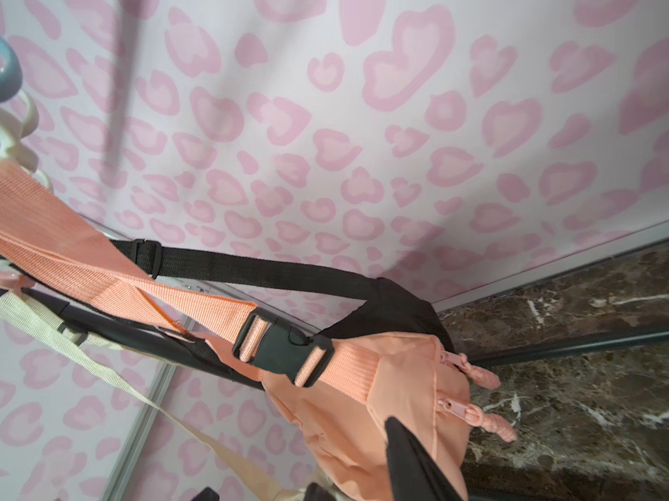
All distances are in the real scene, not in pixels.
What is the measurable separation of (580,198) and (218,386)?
2.505 ft

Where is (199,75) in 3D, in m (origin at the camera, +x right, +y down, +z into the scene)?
(-0.163, -0.195, 0.326)

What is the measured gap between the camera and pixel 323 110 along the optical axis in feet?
1.097

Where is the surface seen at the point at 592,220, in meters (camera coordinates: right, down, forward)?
(0.273, -0.030, 0.322)

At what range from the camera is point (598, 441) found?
324mm

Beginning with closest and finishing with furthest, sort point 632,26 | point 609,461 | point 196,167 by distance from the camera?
point 632,26 → point 609,461 → point 196,167

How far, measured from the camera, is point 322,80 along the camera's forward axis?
31.3cm

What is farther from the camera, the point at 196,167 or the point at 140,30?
the point at 196,167

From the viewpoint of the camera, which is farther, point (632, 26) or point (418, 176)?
point (418, 176)

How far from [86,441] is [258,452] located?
0.376 metres

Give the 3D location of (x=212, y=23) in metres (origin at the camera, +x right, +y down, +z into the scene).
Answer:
(-0.129, -0.222, 0.286)

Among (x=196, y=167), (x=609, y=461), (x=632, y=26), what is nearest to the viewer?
(x=632, y=26)

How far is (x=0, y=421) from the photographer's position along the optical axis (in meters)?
0.459

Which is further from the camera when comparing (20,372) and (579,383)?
(20,372)

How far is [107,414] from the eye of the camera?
0.553 m

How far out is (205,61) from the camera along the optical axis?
0.314 meters

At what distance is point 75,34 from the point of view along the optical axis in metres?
0.316

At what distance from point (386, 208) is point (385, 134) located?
4.11 inches

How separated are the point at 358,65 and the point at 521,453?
471mm

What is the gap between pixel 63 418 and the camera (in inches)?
20.12

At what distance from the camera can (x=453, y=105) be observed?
31.0cm

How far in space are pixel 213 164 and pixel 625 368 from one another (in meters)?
0.576

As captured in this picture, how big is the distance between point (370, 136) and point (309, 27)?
12.3 cm
